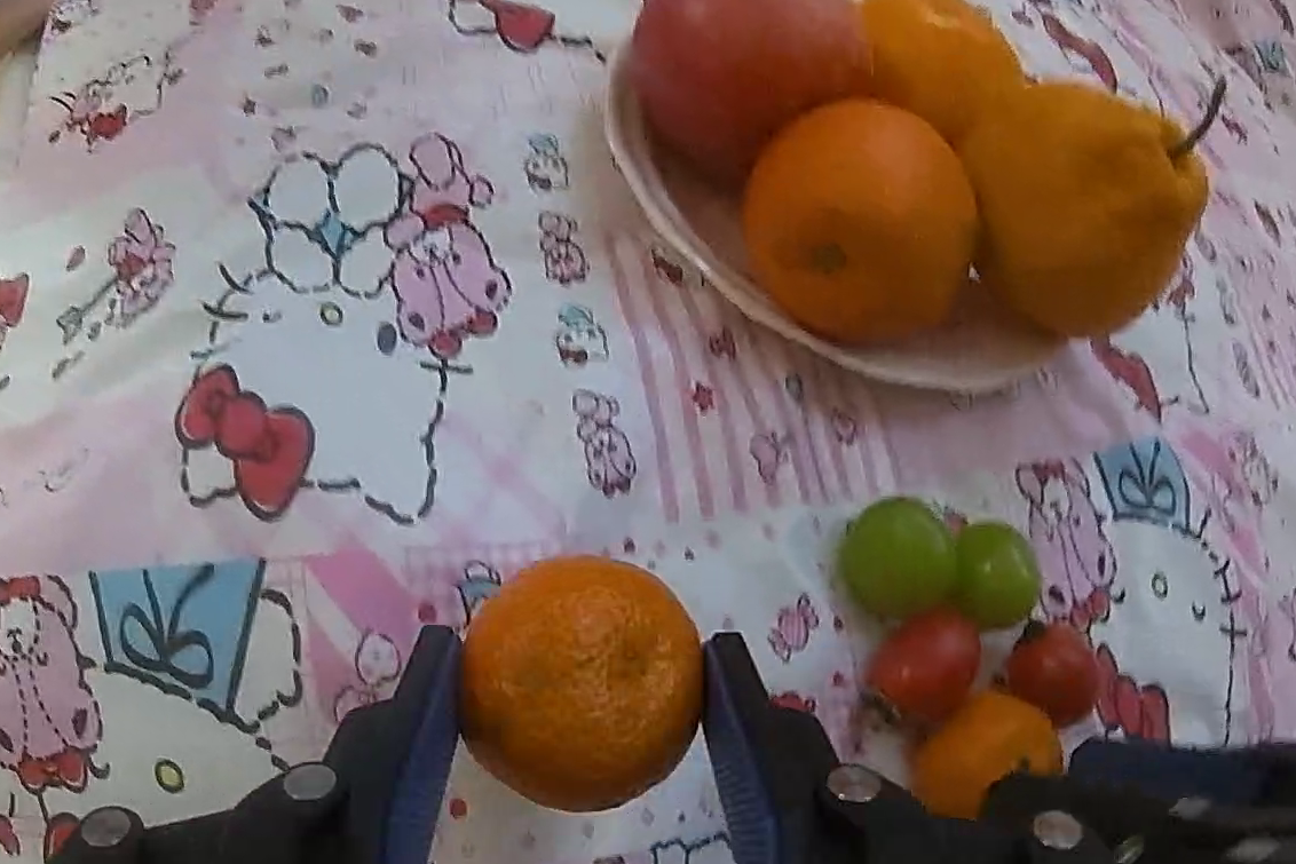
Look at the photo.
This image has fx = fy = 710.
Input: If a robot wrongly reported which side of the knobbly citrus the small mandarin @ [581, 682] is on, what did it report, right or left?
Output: right
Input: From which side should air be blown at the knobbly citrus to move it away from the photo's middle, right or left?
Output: left
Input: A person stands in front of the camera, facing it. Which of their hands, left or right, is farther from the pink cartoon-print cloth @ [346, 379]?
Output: left
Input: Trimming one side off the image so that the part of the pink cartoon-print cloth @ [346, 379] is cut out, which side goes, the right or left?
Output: left
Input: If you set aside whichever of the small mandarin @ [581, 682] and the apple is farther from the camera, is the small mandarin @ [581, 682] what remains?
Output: yes
